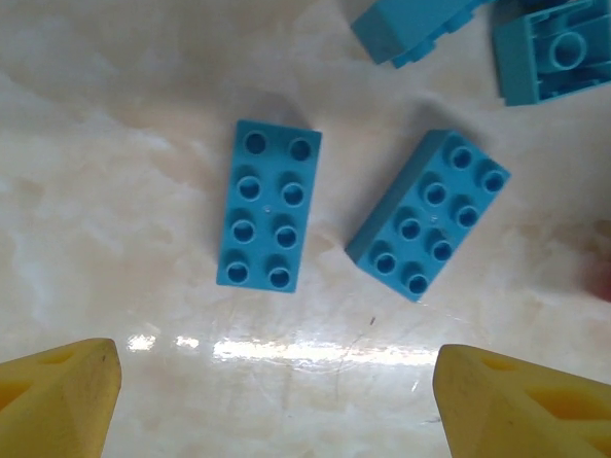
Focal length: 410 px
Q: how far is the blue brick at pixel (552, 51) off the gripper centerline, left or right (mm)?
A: Best guess: 100 mm right.
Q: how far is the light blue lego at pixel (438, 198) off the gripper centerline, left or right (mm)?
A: Best guess: 62 mm right.
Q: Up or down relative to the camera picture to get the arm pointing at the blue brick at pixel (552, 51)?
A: Should be up.
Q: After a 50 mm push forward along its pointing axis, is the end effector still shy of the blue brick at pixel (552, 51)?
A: yes
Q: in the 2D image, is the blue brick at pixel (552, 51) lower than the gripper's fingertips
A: No.
